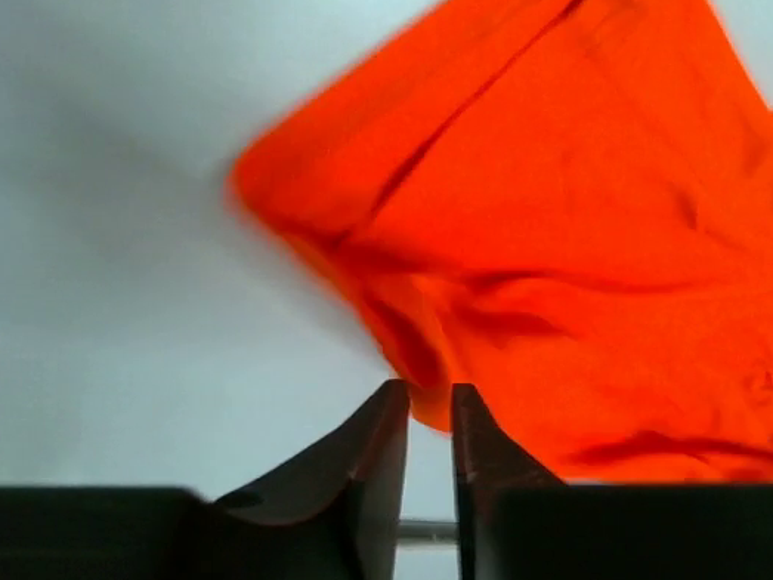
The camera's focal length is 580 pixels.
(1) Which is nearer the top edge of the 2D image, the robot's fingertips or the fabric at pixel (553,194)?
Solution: The fabric at pixel (553,194).
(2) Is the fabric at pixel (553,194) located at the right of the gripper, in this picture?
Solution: Yes.
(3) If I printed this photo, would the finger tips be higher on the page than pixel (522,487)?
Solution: Yes.
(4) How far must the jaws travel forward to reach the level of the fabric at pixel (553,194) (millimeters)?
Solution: About 123 millimeters.
